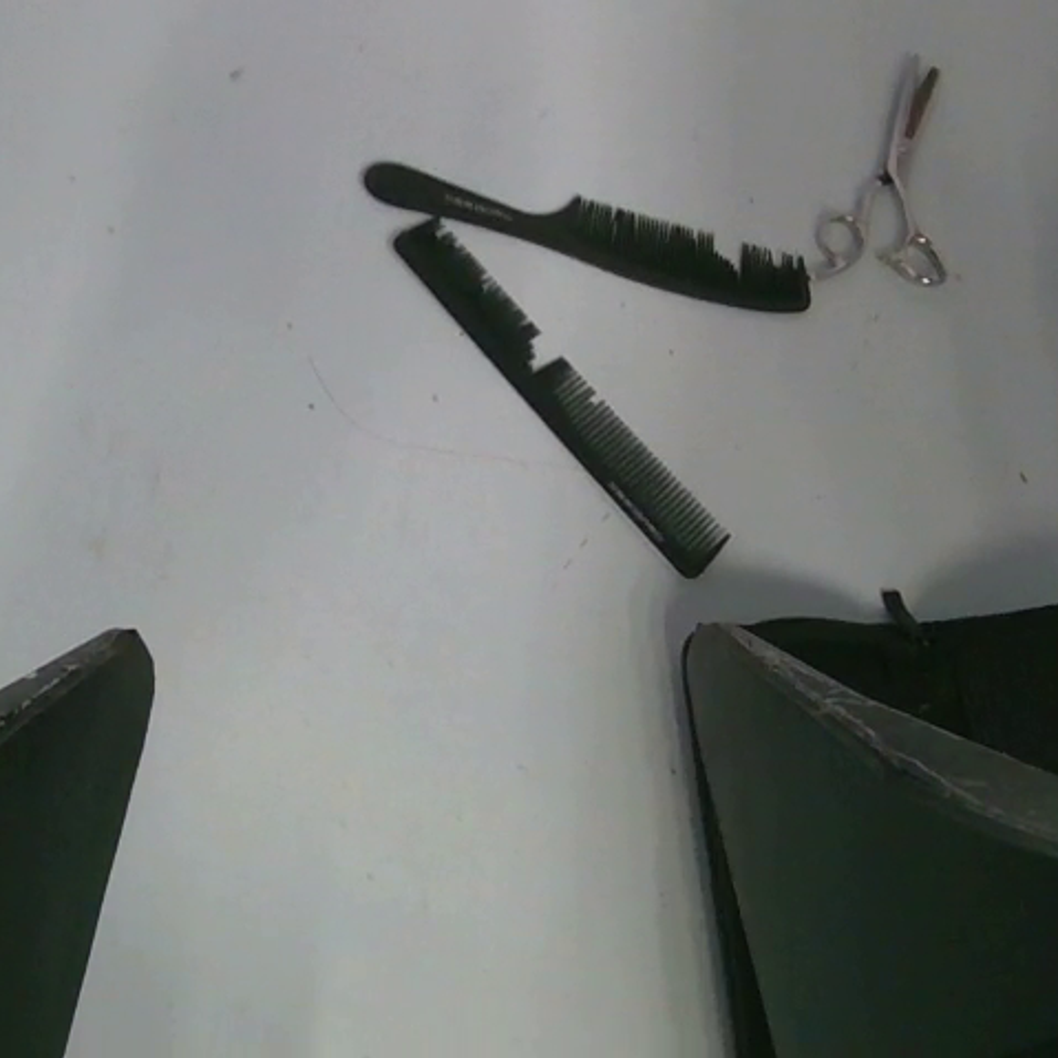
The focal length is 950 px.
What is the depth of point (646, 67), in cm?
45.7
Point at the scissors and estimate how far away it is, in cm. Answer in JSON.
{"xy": [917, 263], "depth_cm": 45.3}
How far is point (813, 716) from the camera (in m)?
0.104
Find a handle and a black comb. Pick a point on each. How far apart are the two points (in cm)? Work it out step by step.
Handle: at (396, 182), depth ≈ 40.5 cm
Black comb: at (597, 440), depth ≈ 38.5 cm
Gap in the image plane ≈ 13.9 cm
Depth gap = 40.5 - 38.5 = 2.0 cm
Total distance = √(gap in the image plane² + depth gap²) = √(13.9² + 2.0²) = 14.0 cm
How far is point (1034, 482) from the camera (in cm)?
42.7
